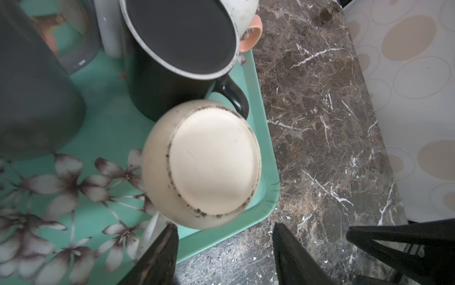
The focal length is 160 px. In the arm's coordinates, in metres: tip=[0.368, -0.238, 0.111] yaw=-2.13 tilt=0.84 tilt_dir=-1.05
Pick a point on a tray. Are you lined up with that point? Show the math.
Tray: at (89, 236)
Spot straight below the gripper: (183, 212)
Error right in the image ≈ -0.081 m
Error up in the image ≈ -0.013 m
Image right, in the arm's axes = (cos(yaw), sin(yaw)) = (cos(-2.13), sin(-2.13)) = (-0.531, -0.848)
Image up, in the arm's axes = (-sin(yaw), cos(yaw)) = (0.848, -0.531)
Move = error right × image right + error up × image up = -0.081 × (-0.531, -0.848) + (-0.013) × (0.848, -0.531) = (0.032, 0.076) m
Target = tip + move = (0.368, -0.238) + (0.032, 0.076) = (0.400, -0.162) m
Length of the move = √(0.032² + 0.076²) = 0.082 m
Lined up (within 0.02 m)? 0.082 ≥ 0.02, so no
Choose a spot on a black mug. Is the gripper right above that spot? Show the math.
Black mug: at (182, 51)
Spot straight below the gripper: (183, 212)
Error right in the image ≈ -0.032 m
Error up in the image ≈ 0.104 m
Image right, in the arm's axes = (cos(yaw), sin(yaw)) = (cos(-2.13), sin(-2.13)) = (-0.531, -0.848)
Image up, in the arm's axes = (-sin(yaw), cos(yaw)) = (0.848, -0.531)
Move = error right × image right + error up × image up = -0.032 × (-0.531, -0.848) + 0.104 × (0.848, -0.531) = (0.105, -0.028) m
Target = tip + move = (0.368, -0.238) + (0.105, -0.028) = (0.473, -0.266) m
Length of the move = √(0.105² + (-0.028)²) = 0.109 m
Lined up (within 0.02 m)? 0.109 ≥ 0.02, so no
